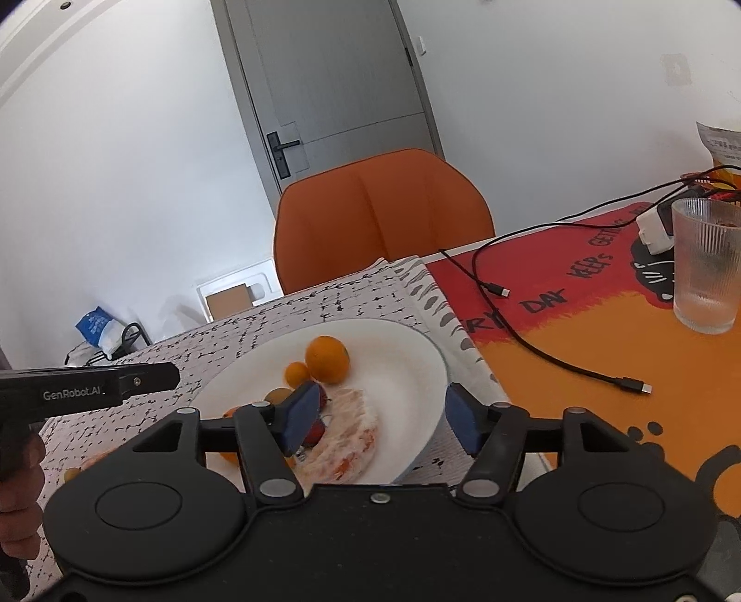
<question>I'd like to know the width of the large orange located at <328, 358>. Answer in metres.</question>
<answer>0.035</answer>
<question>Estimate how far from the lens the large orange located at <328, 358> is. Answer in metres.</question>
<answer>0.261</answer>
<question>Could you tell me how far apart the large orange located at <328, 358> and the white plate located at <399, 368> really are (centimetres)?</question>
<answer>5.6</answer>
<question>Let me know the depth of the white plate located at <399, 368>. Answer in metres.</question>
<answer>0.247</answer>
